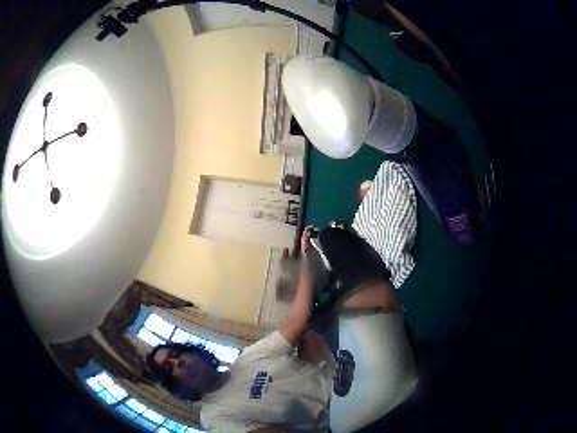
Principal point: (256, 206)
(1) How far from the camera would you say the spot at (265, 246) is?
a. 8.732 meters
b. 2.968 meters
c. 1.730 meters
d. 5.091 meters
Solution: b
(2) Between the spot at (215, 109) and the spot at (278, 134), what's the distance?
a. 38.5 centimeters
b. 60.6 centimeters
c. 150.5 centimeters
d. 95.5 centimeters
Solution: c
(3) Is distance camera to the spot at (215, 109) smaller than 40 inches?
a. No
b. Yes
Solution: a
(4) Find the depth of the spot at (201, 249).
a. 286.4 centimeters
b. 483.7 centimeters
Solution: a
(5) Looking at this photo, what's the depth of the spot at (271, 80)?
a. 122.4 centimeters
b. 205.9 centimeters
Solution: b
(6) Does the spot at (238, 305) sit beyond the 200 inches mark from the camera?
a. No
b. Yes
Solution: a
